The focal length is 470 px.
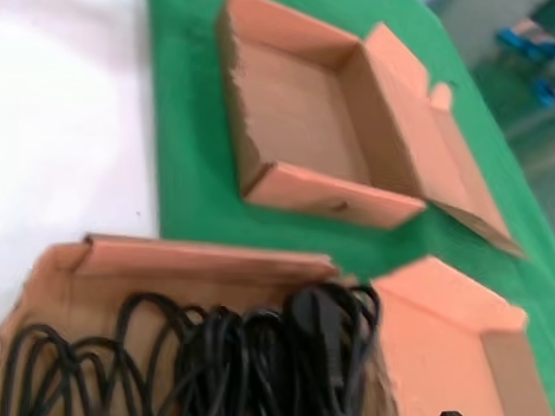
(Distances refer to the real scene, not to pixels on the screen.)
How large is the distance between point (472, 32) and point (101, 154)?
12.585 feet

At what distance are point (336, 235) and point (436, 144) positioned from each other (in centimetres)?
26.1

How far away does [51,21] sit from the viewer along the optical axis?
0.423 meters

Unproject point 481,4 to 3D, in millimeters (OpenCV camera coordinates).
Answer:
(1749, -1754, 4116)

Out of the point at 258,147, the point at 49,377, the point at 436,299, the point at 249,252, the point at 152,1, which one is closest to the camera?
the point at 49,377

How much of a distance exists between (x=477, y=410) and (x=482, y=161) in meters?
0.395

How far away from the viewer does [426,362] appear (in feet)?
1.264

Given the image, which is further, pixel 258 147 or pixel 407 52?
pixel 407 52

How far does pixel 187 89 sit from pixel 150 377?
0.897 feet

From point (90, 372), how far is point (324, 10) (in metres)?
0.608

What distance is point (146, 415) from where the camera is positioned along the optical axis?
0.853 feet

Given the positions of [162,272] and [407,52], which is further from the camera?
[407,52]

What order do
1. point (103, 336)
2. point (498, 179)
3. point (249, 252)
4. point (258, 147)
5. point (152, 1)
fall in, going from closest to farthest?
point (103, 336) → point (249, 252) → point (258, 147) → point (152, 1) → point (498, 179)

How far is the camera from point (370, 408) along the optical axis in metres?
0.317

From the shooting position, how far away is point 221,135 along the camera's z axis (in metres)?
0.432

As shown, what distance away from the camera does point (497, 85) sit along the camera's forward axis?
3246 millimetres

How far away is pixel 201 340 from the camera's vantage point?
275 millimetres

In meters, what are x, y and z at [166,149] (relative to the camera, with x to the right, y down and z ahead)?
(-0.094, -0.049, 0.391)

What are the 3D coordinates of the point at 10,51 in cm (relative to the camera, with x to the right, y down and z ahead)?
(-22.2, -13.0, 38.0)

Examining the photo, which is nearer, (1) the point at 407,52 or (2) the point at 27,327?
(2) the point at 27,327

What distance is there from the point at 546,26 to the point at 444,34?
3442 millimetres

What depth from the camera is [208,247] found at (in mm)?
292

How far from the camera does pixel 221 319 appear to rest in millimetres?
288
